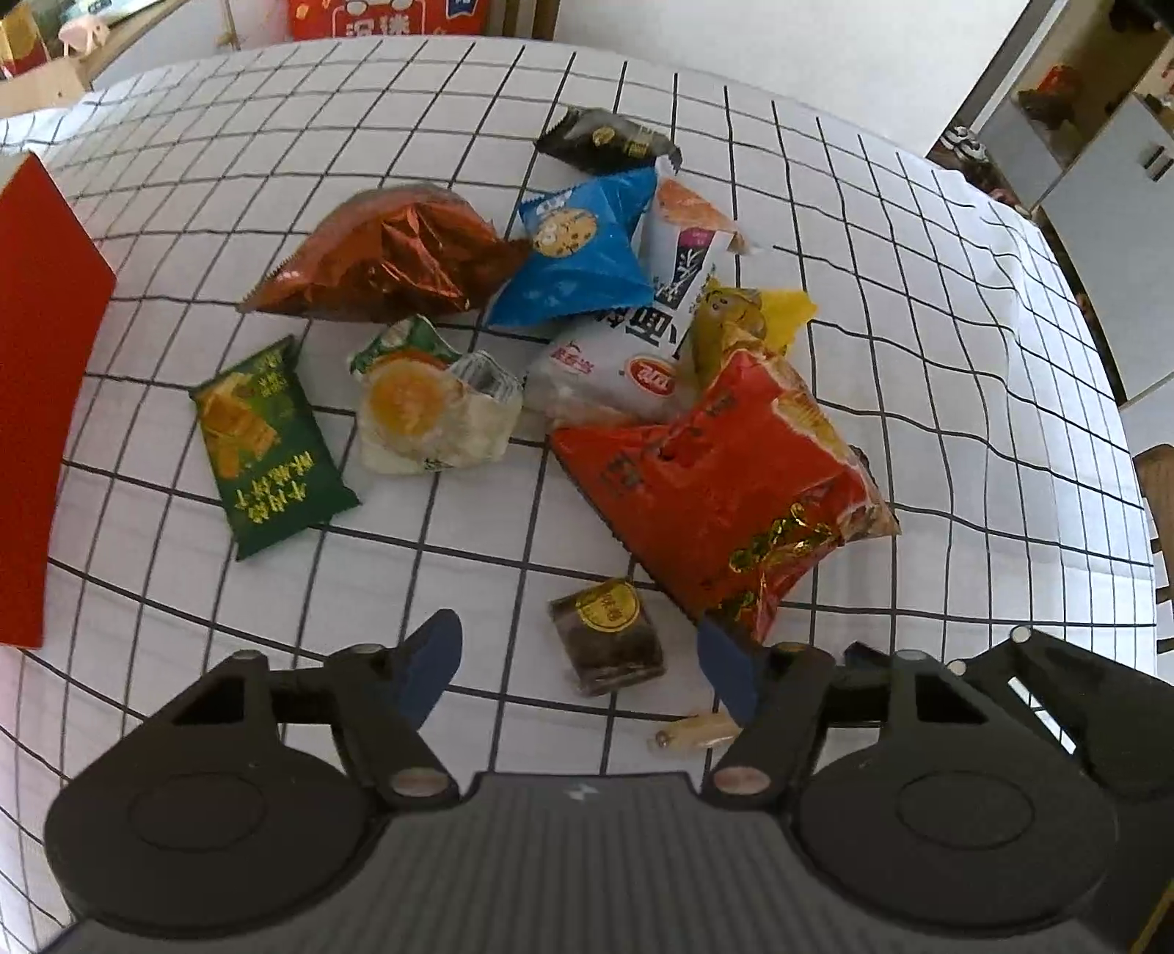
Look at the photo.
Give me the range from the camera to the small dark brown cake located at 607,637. around 16.3 cm
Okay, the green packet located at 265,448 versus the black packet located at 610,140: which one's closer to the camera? the green packet
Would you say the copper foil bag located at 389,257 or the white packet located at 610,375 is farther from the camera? the white packet
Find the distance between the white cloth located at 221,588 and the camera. around 17.2 cm
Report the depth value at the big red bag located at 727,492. around 15.2 cm
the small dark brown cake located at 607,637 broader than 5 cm nope
